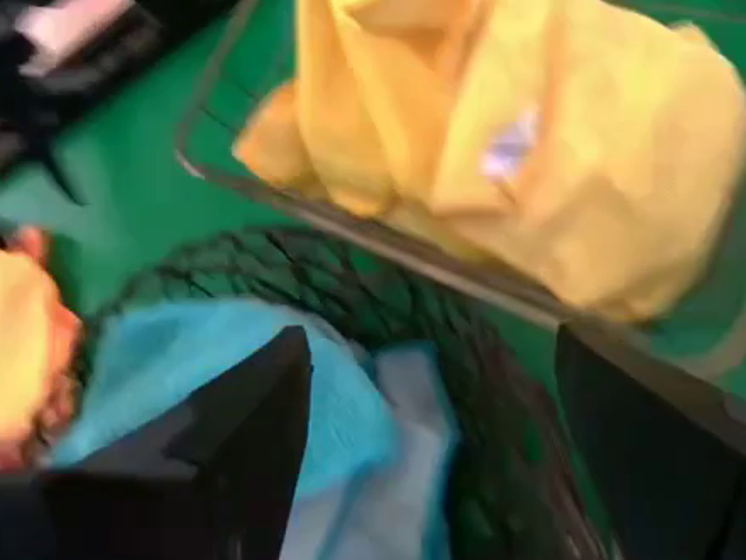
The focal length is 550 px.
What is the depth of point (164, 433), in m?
0.063
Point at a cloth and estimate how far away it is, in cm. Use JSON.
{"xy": [540, 126], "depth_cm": 24.3}
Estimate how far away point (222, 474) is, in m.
0.061
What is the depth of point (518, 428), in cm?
27.9
